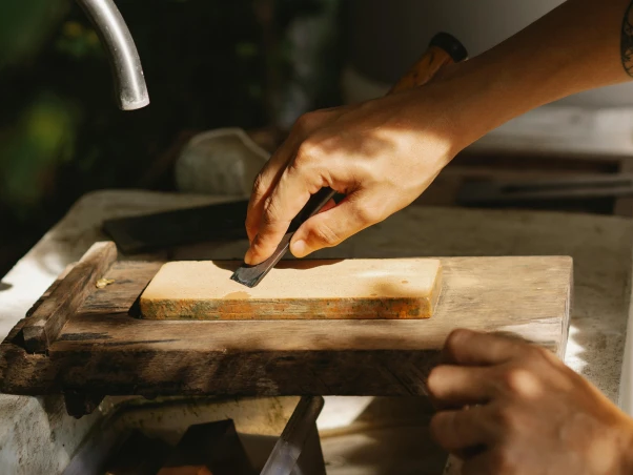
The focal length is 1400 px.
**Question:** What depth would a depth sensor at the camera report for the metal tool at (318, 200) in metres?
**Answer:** 0.81

